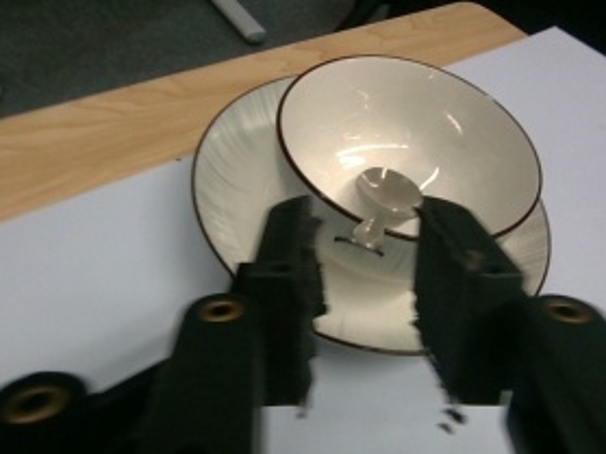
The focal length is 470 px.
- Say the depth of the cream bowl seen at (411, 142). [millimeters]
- 239 mm
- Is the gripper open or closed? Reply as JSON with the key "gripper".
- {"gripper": "open"}
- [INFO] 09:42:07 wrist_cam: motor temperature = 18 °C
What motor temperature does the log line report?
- The log line reports a motor temperature of 18 °C.
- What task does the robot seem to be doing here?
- The gripper seems to be handling a spoon at a bowl that sits on a plate.
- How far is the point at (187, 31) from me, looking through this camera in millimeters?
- 1474 mm
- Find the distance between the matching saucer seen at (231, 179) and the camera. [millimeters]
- 239 mm
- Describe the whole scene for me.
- A cream bowl with a dark rim sits tilted on a matching plate, with a pale spoon at the bowl's near edge. The plate is on a white surface beside a light wooden edge, with a dark floor beyond. Two black gripper fingers reach in from the bottom of the view.
